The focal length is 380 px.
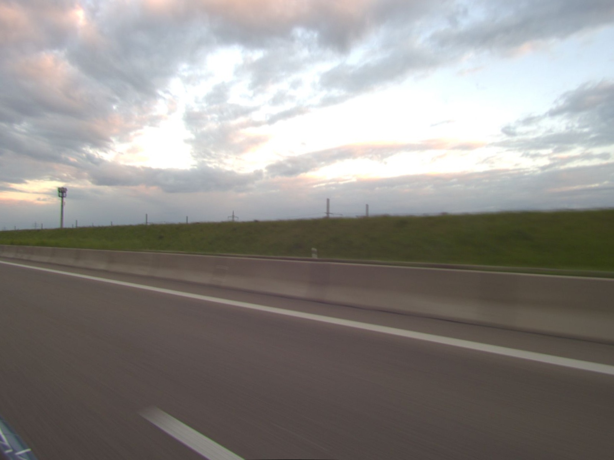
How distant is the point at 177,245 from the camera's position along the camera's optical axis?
51427mm

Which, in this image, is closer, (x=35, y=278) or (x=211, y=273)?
(x=211, y=273)

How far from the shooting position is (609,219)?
2499cm

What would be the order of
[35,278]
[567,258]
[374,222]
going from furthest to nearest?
[374,222] > [567,258] > [35,278]

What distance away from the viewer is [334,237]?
36.2 meters

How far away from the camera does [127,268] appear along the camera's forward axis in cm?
1376

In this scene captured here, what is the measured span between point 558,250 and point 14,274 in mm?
28561

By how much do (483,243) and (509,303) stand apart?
23.4 m

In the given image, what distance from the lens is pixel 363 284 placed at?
7459mm

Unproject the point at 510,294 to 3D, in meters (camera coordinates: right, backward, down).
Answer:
(3.06, -5.88, 0.95)

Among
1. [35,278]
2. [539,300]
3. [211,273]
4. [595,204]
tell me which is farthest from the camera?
[595,204]

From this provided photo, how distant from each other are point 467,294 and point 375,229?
29083mm

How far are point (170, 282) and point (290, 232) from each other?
30234 mm

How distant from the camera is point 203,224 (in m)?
55.3

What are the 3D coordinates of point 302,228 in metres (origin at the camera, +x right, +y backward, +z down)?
(-0.56, -41.57, -0.19)

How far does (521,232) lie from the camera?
88.8ft

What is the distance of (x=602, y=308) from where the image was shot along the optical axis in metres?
5.18

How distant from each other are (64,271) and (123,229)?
2378 inches

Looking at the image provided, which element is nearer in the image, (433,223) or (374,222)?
(433,223)

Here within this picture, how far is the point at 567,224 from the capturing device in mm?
26001

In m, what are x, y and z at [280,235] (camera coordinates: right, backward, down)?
(-2.98, -42.15, 0.56)

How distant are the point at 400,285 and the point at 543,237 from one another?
23345 millimetres
